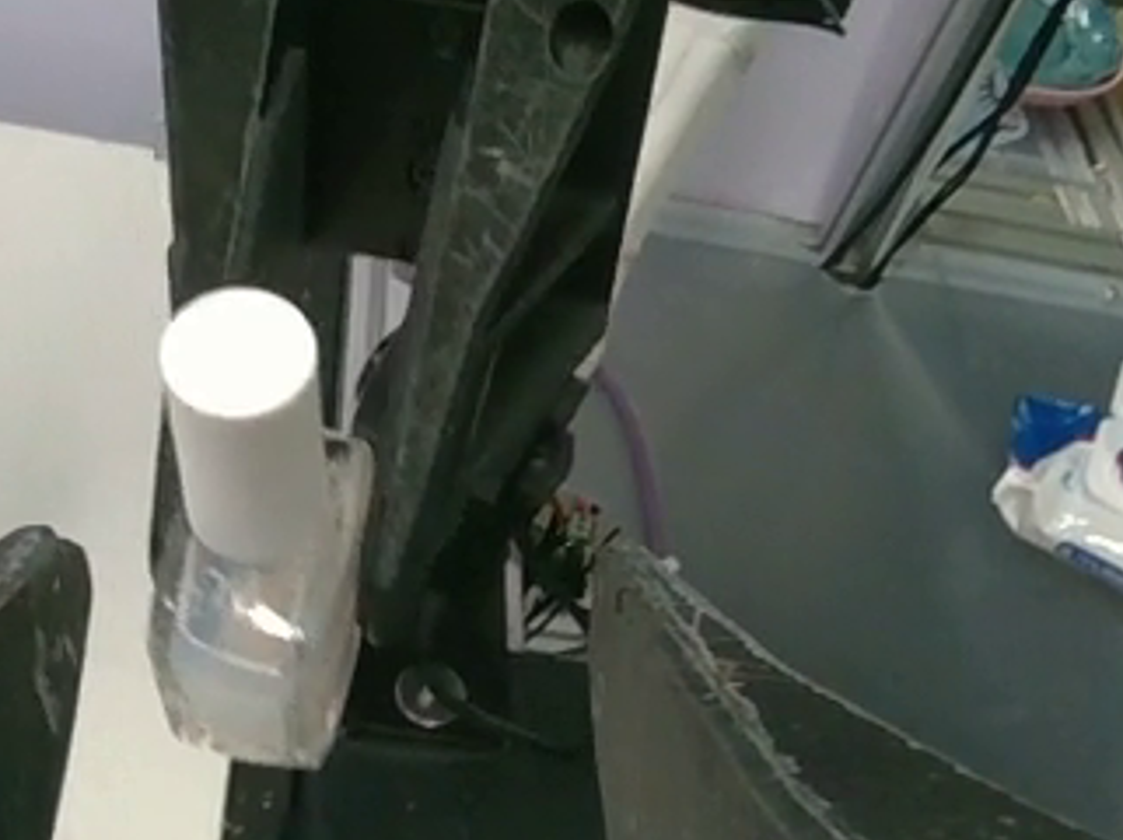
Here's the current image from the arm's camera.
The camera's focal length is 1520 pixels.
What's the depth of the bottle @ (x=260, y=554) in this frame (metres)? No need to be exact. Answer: 0.17 metres
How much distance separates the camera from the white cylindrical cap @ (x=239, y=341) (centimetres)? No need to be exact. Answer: 15 centimetres
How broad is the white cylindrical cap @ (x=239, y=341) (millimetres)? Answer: 15 millimetres
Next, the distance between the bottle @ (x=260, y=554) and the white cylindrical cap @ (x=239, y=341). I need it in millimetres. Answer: 28 millimetres
